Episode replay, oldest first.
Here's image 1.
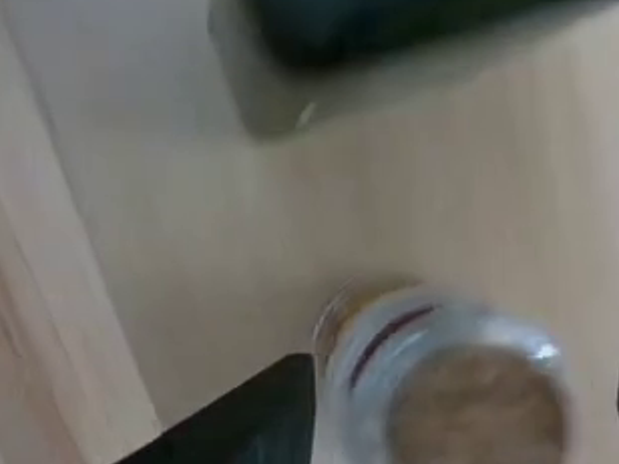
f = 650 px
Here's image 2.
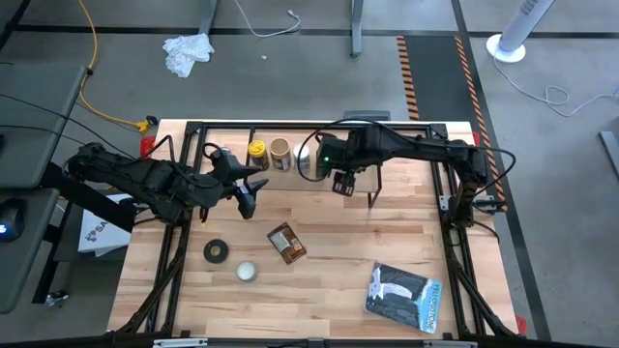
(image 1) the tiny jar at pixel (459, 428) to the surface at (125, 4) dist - 4.2 in
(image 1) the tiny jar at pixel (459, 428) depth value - 3.9 in
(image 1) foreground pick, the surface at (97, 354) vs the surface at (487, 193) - The surface at (487, 193)
